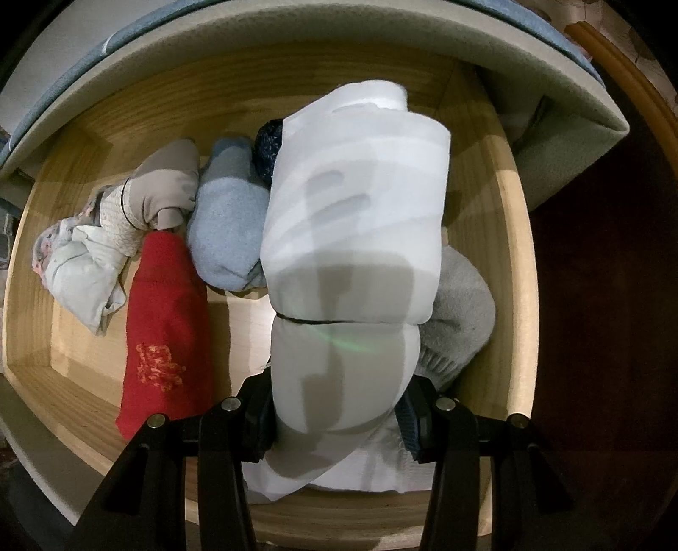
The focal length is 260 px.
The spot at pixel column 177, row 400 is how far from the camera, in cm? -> The depth is 9.9 cm.
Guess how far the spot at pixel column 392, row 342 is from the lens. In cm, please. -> I'd say 6.5 cm.
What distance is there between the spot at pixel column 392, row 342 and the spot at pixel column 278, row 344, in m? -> It comes to 0.033 m.
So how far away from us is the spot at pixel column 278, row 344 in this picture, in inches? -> I'd say 2.9 in.
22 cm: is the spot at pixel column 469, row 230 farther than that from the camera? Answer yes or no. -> No
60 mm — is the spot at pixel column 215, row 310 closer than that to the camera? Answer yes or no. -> No
